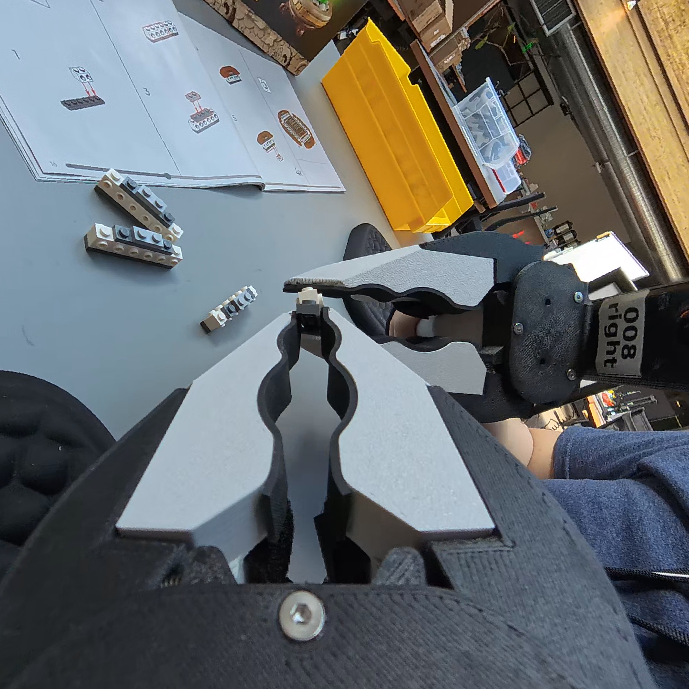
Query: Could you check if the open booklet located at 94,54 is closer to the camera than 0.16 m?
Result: No
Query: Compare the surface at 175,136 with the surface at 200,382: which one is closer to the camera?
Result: The surface at 200,382
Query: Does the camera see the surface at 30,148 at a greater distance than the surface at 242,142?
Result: No
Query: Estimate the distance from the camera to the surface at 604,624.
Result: 0.055 m
